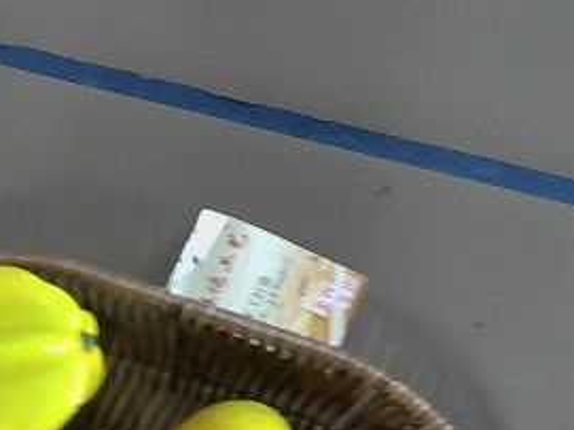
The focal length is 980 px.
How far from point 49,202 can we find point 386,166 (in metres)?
0.141

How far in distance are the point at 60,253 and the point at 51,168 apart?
3.5cm

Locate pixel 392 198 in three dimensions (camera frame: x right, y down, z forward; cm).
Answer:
(4.3, -0.7, 39.8)

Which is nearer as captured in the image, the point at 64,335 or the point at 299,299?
the point at 64,335

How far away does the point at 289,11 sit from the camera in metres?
0.400

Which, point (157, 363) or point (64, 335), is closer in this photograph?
point (64, 335)

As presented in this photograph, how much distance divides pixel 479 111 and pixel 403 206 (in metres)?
0.049

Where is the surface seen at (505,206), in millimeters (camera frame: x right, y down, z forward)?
(87, -4, 394)

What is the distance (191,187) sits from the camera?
404 mm

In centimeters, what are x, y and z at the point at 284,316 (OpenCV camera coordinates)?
(-0.1, 3.9, 39.2)

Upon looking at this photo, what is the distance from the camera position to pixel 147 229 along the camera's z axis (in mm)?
406

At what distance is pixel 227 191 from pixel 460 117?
0.099 meters

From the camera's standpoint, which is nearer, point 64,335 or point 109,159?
point 64,335

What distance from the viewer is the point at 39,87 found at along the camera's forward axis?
0.409 m

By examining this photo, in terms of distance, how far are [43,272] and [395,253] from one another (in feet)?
0.451

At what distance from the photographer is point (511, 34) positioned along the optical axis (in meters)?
0.392

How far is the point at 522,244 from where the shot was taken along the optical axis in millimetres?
394

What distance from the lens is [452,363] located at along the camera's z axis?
0.397m

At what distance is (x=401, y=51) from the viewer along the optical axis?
396 mm

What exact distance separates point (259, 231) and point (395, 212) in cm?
5.5

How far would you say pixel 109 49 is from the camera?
0.407m
